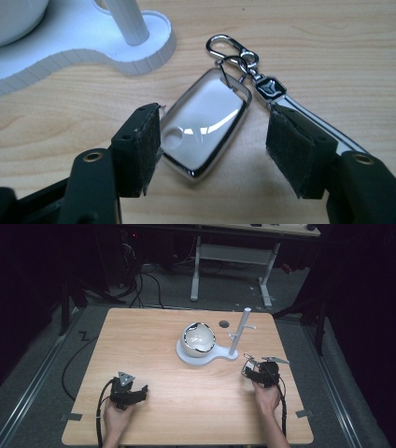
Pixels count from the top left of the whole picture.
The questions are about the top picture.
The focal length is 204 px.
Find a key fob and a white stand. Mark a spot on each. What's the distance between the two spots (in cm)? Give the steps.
Key fob: pixel (205, 123), depth ≈ 11.9 cm
White stand: pixel (140, 51), depth ≈ 15.5 cm
Gap across the image ≈ 7.2 cm
Depth gap = 15.5 − 11.9 = 3.6 cm
Distance = √(gap across the image² + depth gap²) = √(7.2² + 3.6²) = 8.0 cm
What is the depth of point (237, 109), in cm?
12.0
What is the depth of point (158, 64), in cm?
15.9
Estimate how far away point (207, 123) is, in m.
0.119
